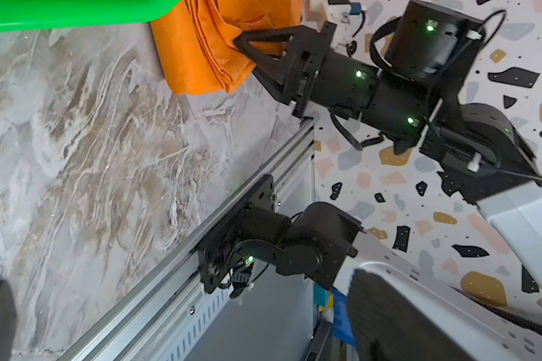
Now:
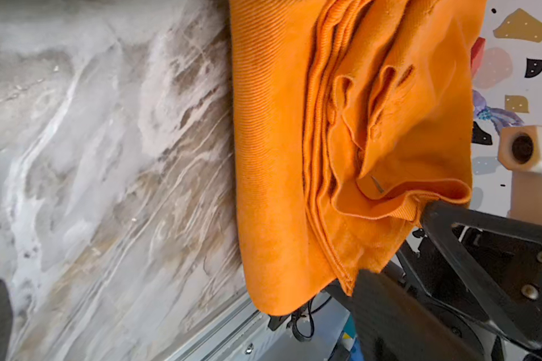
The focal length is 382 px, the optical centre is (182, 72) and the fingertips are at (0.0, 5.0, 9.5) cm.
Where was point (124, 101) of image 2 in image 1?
[25, 151]
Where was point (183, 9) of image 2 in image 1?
[43, 99]
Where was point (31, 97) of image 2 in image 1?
out of view
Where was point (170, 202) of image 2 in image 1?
[74, 201]
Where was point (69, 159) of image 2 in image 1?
[3, 186]
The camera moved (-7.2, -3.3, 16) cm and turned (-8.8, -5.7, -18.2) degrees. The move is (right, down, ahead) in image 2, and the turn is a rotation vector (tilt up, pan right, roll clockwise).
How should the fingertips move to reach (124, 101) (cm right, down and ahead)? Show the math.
Same point in image 1: (25, 151)
Lens distortion: small
Without the rotation = (25, 151) rotated by (8.8, 5.7, 18.2) degrees = (62, 46)
Shift in x = 62 - 124 = -62 px
Pixels from centre = 62 - 182 = -120 px
Depth = (focal length * move right - pixels from centre * move ahead) / shift = (382 * (-7.2) - (-120) * 16) / (-62) = (-2750.4 - (-1920)) / (-62) = -830.4 / (-62) = 13.4 cm
Right of the camera = (x - centre x) * depth / focal length = (124 - 182) * 13.4 / 382 = -2.0 cm
Down from the camera = (y - centre y) * depth / focal length = (101 - 72) * 13.4 / 382 = 1.0 cm
Offset = (right, down, depth) - fingertips = (-2.0, 1.0, 13.4) - (0.0, 5.0, 9.5) = (-2.0, -4.0, 3.9) cm
Between the fingers? no
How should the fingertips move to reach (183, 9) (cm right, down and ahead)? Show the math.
Same point in image 1: (43, 99)
Lens distortion: small
Without the rotation = (43, 99) rotated by (8.8, 5.7, 18.2) degrees = (91, 3)
Shift in x = 91 - 183 = -92 px
Pixels from centre = 91 - 182 = -91 px
Depth = (focal length * move right - pixels from centre * move ahead) / shift = (382 * (-7.2) - (-91) * 16) / (-92) = (-2750.4 - (-1456)) / (-92) = -1294.4 / (-92) = 14.1 cm
Right of the camera = (x - centre x) * depth / focal length = (183 - 182) * 14.1 / 382 = 0.0 cm
Down from the camera = (y - centre y) * depth / focal length = (9 - 72) * 14.1 / 382 = -2.3 cm
Offset = (right, down, depth) - fingertips = (0.0, -2.3, 14.1) - (0.0, 5.0, 9.5) = (0.0, -7.3, 4.6) cm
Between the fingers? no
